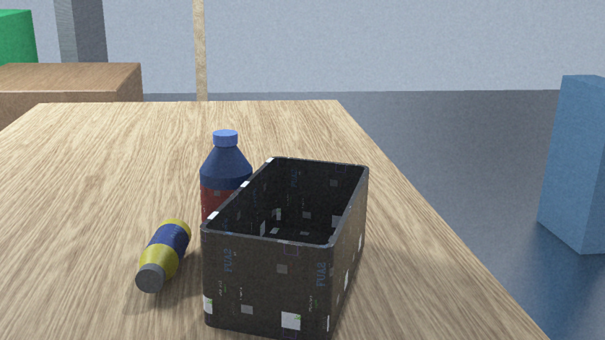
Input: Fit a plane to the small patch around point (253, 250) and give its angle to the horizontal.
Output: 90 deg
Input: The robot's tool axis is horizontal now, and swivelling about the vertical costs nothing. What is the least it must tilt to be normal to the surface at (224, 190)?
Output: 1 deg
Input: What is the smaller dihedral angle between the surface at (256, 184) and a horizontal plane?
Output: 90 deg
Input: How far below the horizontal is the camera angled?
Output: 20 deg
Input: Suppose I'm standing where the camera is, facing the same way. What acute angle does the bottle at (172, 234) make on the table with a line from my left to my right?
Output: 89 deg
